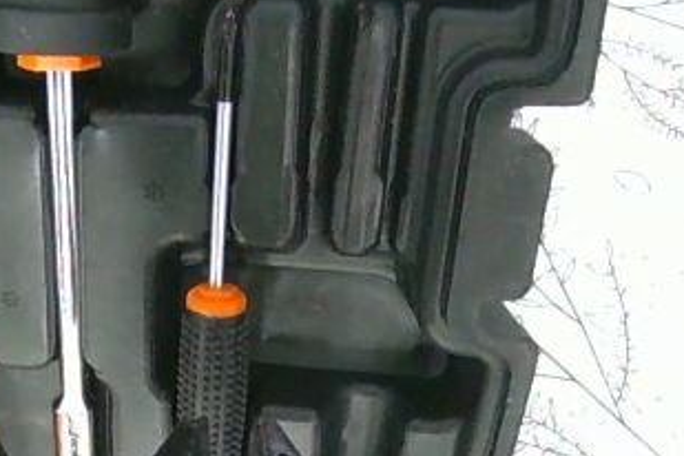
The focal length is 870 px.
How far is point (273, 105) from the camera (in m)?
0.148
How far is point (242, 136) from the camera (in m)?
0.151
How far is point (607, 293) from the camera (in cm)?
18.0
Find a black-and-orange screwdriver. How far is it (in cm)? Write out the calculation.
Position in the image: (211, 395)
Endpoints: (180, 354), (246, 354)
Span in the image = 246 − 180 = 66 px
True span ≈ 1.3 cm
Depth = focal length × true span / span in the image = 870 × 1.3 / 66 = 17.1 cm
